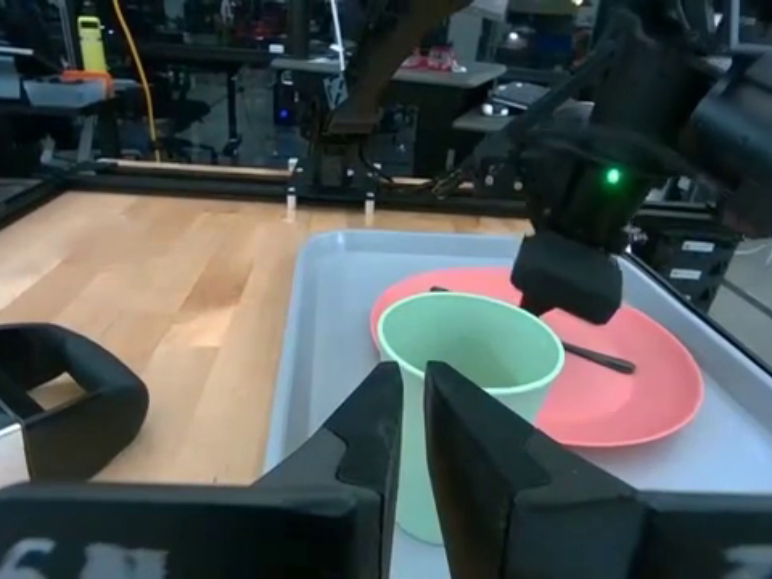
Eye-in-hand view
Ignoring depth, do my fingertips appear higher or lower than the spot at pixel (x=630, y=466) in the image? higher
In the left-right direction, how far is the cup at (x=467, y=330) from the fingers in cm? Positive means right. +4.3
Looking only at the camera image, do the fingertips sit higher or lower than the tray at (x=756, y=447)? higher
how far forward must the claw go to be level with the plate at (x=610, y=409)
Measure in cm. 22.5
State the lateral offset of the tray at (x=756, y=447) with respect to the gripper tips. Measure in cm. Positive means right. +25.8
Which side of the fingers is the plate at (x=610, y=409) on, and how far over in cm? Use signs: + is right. +16.6
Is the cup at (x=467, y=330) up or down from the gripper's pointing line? down
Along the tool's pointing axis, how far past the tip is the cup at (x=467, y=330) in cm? 14.9
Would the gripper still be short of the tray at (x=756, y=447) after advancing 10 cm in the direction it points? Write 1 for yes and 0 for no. 1
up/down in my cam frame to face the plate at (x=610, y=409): down
